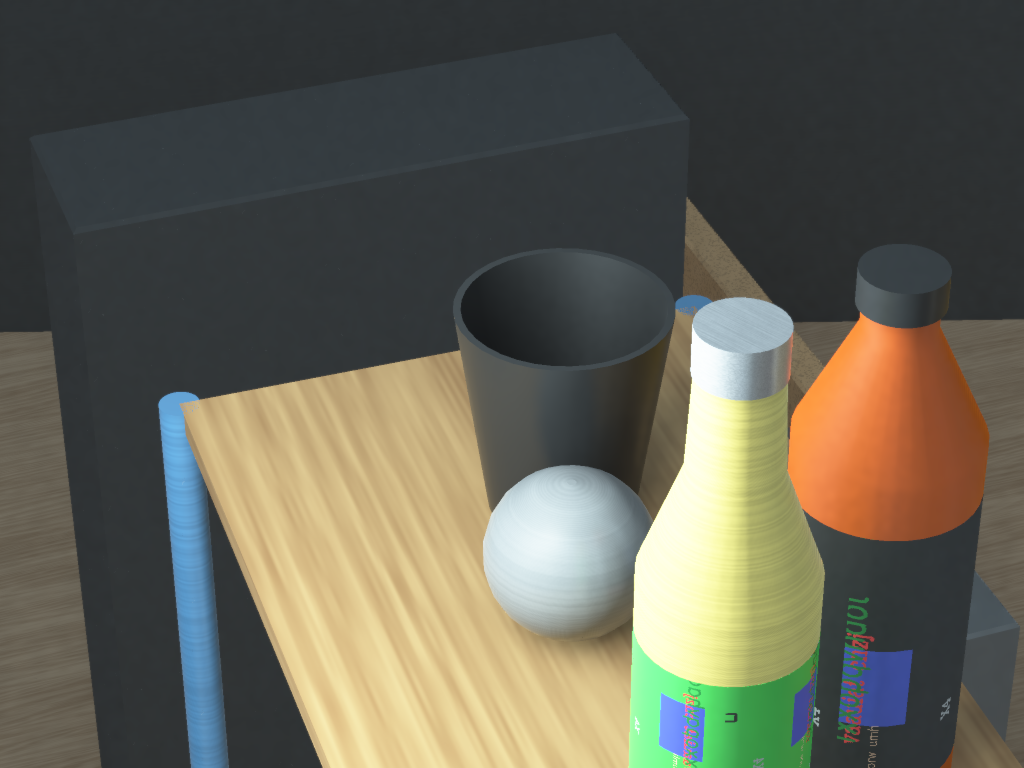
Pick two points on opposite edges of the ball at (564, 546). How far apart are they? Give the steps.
Physical span: about 6.5 cm
Endpoints: (545, 637), (582, 466)
Span in the image = sqrt((582 - 545)^2 + (637 - 466)^2) = 175 px
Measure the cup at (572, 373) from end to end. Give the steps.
Physical span: about 7.7 cm
Endpoints: (467, 387), (665, 362)
Span in the image = sqrt((665 - 467)^2 + (387 - 362)^2) = 200 px
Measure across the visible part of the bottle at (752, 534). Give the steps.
Physical span: about 5.1 cm
Endpoints: (649, 531), (812, 537)
Span in the image = sqrt((812 - 649)^2 + (537 - 531)^2) = 163 px
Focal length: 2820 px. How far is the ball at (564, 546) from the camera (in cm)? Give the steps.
Depth = focal length * physical span / span in the image = 2820 * 6.5 / 175 = 104.7 cm
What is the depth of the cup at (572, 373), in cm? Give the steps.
Depth = focal length * physical span / span in the image = 2820 * 7.7 / 200 = 108.6 cm
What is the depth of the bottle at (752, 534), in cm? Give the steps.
Depth = focal length * physical span / span in the image = 2820 * 5.1 / 163 = 88.2 cm
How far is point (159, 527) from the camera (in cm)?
271.5
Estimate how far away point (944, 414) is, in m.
0.914
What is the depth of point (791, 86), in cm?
371.1
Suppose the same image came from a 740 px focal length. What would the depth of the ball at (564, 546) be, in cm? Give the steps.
Depth = focal length * physical span / span in the image = 740 * 6.5 / 175 = 27.5 cm
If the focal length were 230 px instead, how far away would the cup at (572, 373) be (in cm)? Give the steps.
Depth = focal length * physical span / span in the image = 230 * 7.7 / 200 = 8.9 cm
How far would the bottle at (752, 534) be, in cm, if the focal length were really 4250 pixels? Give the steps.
Depth = focal length * physical span / span in the image = 4250 * 5.1 / 163 = 133.0 cm
